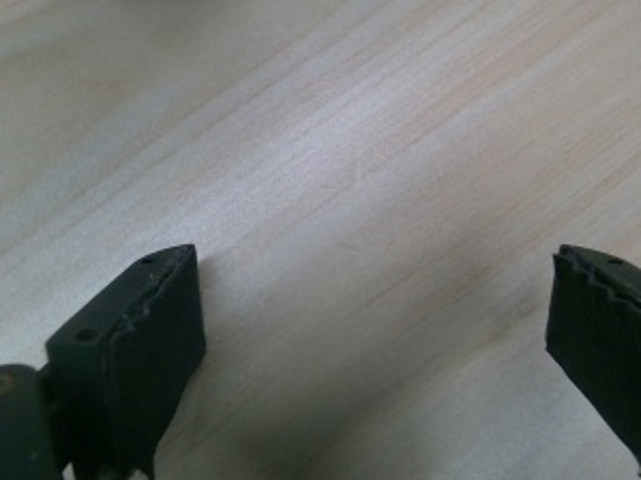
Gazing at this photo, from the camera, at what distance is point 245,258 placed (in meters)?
0.107

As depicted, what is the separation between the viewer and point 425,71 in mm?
120

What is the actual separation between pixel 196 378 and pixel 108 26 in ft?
0.281

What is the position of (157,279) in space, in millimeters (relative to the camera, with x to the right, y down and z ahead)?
(-27, 7, 77)

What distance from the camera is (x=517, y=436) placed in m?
0.106

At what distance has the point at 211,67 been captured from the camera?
0.114 m

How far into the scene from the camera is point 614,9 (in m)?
0.129

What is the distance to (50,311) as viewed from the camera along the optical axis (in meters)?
0.100

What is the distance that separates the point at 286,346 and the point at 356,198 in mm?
38

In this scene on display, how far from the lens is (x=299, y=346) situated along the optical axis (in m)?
0.105

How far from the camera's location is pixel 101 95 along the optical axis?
11.0cm

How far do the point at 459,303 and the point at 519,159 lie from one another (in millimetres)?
41

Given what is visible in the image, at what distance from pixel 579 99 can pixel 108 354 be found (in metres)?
0.127

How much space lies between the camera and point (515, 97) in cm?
12.1

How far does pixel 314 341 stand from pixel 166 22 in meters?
0.085

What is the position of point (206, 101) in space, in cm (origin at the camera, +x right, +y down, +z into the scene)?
(-2.7, -3.3, 11.2)

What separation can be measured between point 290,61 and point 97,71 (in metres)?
0.046

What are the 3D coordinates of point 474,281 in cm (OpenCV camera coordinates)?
(3.7, 1.0, 11.1)
